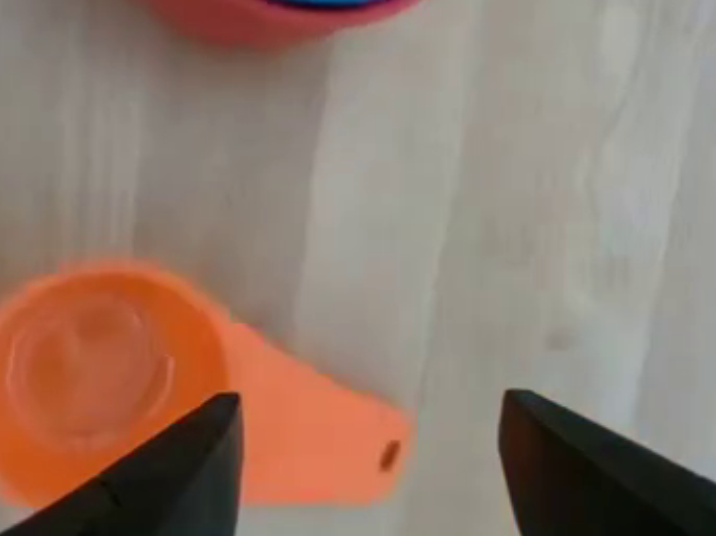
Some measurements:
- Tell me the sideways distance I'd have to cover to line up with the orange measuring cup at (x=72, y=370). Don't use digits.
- Left seven centimetres
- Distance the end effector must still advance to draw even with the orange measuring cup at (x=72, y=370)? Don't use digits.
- Six centimetres
